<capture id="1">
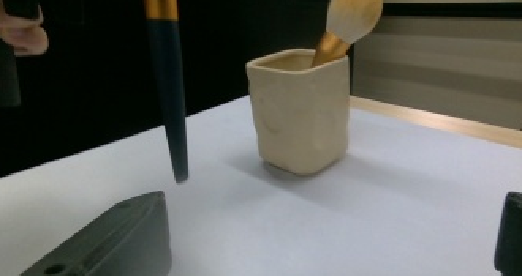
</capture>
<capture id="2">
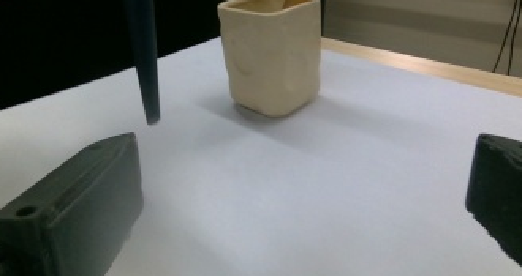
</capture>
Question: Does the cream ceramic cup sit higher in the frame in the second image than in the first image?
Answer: Yes

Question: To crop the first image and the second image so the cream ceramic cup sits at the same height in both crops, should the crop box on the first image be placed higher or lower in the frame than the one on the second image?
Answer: Lower

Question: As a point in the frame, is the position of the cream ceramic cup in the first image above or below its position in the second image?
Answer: Below

